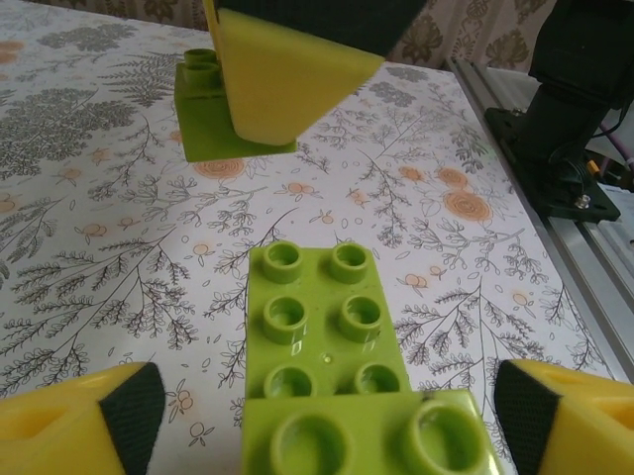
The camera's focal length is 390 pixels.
- Guess how far the green toy block @ (408, 432) is from the lens. [millimeters] Return JSON.
- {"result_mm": 55}
- which way to nudge the arm for the green toy block @ (408, 432), left or right
Return JSON.
- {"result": "right"}
